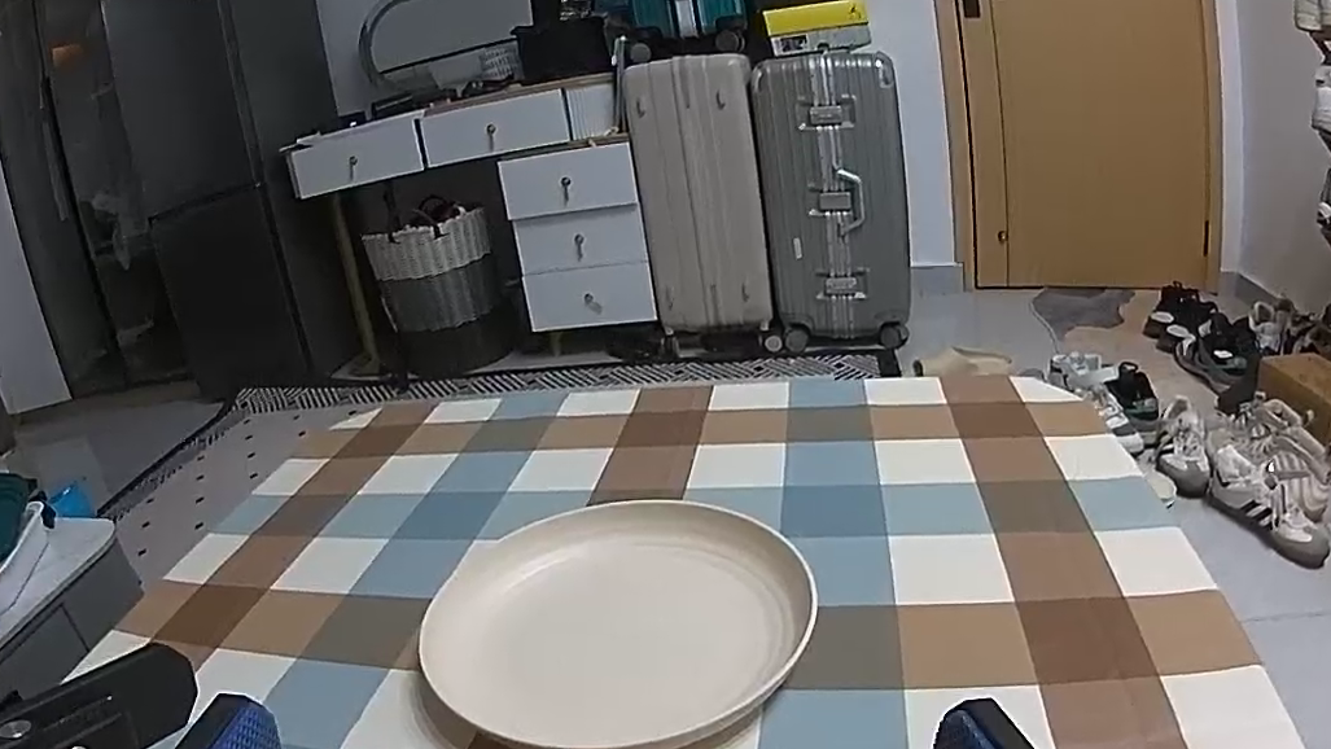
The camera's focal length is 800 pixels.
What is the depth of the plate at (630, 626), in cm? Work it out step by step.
Actual size: about 19.6 cm
Edge pixels: (419, 632), (813, 625)
Apparent size = sqrt((813 - 419)^2 + (632 - 625)^2) = 394 px
Distance from the camera = focal length * actual size / apparent size = 800 * 19.6 / 394 = 39.8 cm
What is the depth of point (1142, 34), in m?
1.68
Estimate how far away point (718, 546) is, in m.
0.45
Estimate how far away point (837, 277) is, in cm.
182.1
